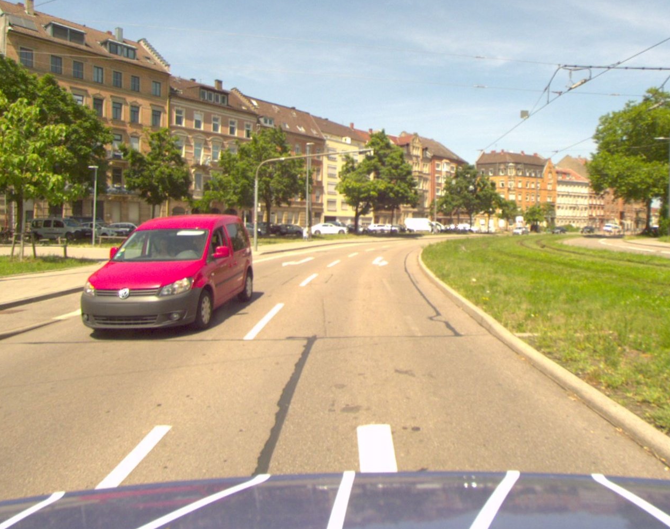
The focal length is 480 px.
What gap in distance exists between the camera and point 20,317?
32.1 feet

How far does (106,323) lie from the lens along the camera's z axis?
6785 millimetres

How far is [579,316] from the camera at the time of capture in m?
7.97

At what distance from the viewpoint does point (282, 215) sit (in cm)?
6985

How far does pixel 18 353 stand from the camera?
275 inches

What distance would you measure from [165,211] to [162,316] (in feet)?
171

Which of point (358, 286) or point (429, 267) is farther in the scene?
point (429, 267)

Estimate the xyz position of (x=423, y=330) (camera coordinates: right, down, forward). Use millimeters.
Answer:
(1416, 1031, 7714)

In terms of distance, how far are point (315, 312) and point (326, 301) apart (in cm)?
123

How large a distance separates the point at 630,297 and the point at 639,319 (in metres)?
1.82

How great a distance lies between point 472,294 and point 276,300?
4.29 metres

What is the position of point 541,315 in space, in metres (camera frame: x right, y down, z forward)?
(3.19, 0.78, 7.44)

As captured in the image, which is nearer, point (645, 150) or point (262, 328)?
point (262, 328)

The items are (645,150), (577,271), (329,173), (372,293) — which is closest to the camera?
(372,293)

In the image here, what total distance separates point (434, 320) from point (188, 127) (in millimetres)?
54709

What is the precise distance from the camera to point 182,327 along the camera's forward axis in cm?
695

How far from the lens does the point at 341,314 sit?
9.26m

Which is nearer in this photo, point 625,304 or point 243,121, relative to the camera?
point 625,304

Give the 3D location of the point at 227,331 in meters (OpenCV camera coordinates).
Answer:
(-1.72, 1.06, 7.99)

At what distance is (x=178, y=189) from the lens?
37411 mm

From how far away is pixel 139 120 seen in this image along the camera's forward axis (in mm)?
52393

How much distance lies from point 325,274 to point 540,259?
9276mm

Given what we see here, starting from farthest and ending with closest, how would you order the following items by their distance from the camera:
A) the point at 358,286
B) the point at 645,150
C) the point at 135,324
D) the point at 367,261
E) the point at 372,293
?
the point at 645,150
the point at 367,261
the point at 358,286
the point at 372,293
the point at 135,324
